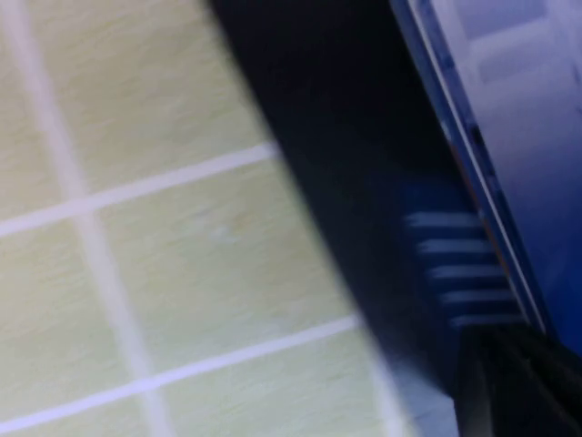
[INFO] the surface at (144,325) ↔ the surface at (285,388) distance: 4.1 cm
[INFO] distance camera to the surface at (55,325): 13.9 cm
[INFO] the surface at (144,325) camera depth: 14.0 cm
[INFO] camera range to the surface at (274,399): 14.7 cm
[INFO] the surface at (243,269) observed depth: 13.7 cm
